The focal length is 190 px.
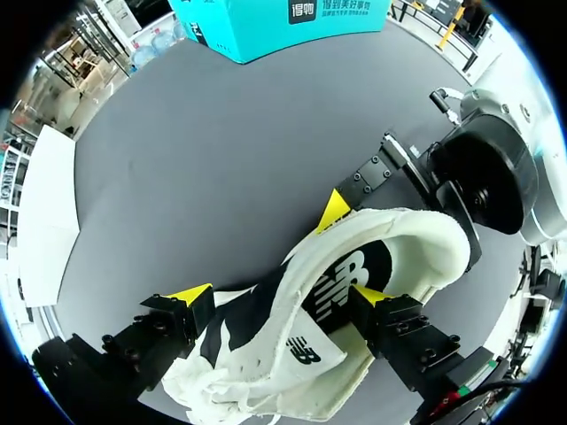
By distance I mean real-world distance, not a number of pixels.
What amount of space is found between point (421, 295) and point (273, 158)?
178 mm

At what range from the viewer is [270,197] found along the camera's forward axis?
0.598 feet

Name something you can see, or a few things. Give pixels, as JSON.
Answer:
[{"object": "shoe", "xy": [267, 373]}]

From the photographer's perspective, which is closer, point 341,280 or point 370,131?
point 341,280

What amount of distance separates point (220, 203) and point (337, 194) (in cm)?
11.6

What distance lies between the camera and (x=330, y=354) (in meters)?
0.08

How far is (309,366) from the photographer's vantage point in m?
0.08

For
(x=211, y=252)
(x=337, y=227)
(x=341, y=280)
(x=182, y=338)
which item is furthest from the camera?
(x=211, y=252)

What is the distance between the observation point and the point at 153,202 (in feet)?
0.62

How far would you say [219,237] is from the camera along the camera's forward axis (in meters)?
0.18

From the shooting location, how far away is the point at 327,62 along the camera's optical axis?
0.21 m

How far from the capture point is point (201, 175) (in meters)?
0.19

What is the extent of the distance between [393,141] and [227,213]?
0.16 metres

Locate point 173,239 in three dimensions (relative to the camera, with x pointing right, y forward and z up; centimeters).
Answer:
(-11.9, 18.0, -2.4)

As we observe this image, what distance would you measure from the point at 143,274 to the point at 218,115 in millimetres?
218

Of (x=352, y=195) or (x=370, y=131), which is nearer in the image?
(x=352, y=195)

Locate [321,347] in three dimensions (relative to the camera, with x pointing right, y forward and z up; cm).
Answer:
(2.1, 8.2, -7.1)

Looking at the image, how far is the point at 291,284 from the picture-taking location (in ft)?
0.30
